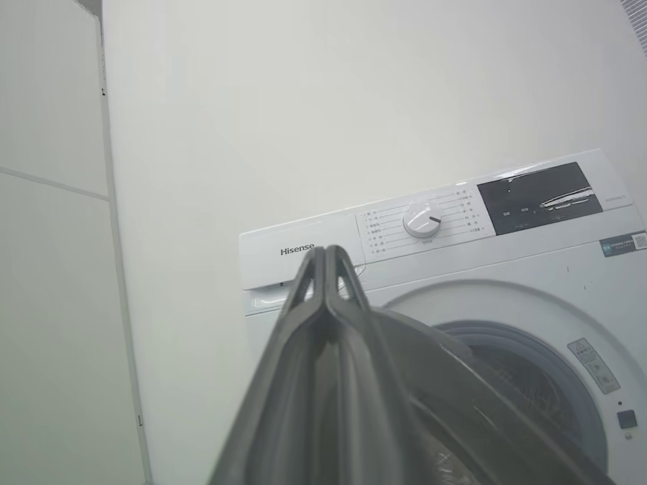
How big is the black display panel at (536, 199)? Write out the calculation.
Real size ≈ 15.9 cm
Opposite edges: (486, 211), (591, 186)
Apparent size = sqrt((591 - 486)^2 + (211 - 186)^2) = 108 px
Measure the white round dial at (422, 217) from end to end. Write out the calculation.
Real size ≈ 5.7 cm
Opposite edges: (417, 238), (427, 202)
Apparent size = sqrt((427 - 417)^2 + (238 - 202)^2) = 37 px
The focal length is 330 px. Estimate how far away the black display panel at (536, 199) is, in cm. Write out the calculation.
Depth = focal length * real size / apparent size = 330 * 15.9 / 108 = 48.6 cm
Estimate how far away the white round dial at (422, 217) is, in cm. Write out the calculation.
Depth = focal length * real size / apparent size = 330 * 5.7 / 37 = 50.8 cm
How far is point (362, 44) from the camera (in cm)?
123.8
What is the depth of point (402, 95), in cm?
117.7
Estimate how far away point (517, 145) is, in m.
1.076
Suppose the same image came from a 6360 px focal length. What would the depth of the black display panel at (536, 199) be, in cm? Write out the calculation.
Depth = focal length * real size / apparent size = 6360 * 15.9 / 108 = 936.3 cm
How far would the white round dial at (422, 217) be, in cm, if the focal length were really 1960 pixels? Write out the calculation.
Depth = focal length * real size / apparent size = 1960 * 5.7 / 37 = 301.9 cm
